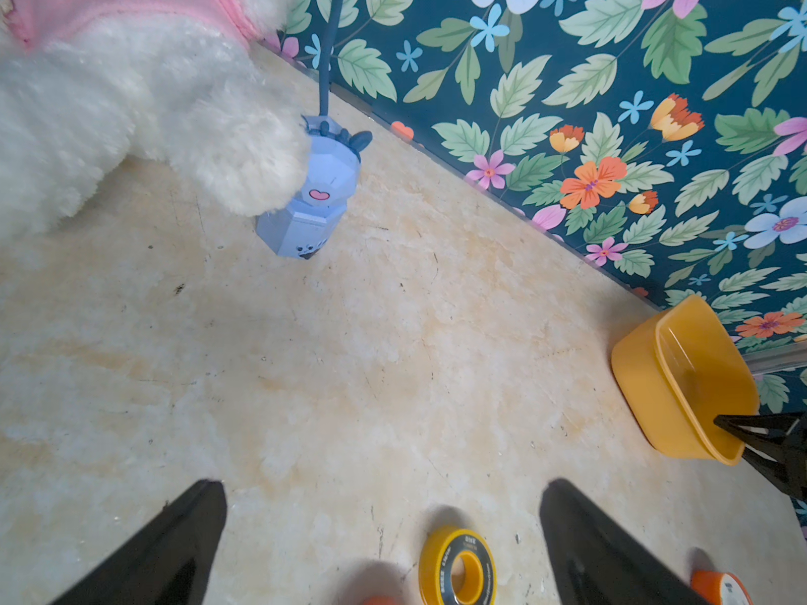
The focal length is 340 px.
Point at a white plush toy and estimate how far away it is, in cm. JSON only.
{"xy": [86, 82], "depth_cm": 17.9}
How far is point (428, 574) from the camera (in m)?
0.229
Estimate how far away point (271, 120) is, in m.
0.162
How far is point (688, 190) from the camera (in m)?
0.453
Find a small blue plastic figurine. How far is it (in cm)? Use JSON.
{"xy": [294, 230], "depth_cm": 24.9}
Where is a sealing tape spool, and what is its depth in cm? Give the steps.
Location: (452, 545)
Edge pixels: (418, 565), (493, 565)
Size in pixels = 493 - 418 = 75 px
Real size: about 5.6 cm
Depth = focal length * real size / size in pixels = 340 * 5.6 / 75 = 25.4 cm
